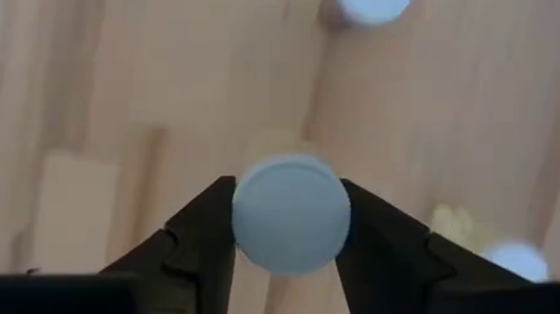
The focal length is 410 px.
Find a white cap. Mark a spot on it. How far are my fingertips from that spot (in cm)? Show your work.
Where the fingertips would meet: pixel (290, 201), depth ≈ 11.0 cm
White cap: pixel (290, 214), depth ≈ 9.0 cm
Forward = object depth - fingertip depth = 9.0 - 11.0 = -2.0 cm
Right of the fingertips ≈ -0.2 cm
Down from the fingertips ≈ -0.1 cm
Straight-line distance = √(forward² + right² + down²) = √((-2.0)² + (-0.2)² + (-0.1)²) = 2.0 cm
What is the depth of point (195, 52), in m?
0.205
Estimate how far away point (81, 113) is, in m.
0.210
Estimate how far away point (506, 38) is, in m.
0.201
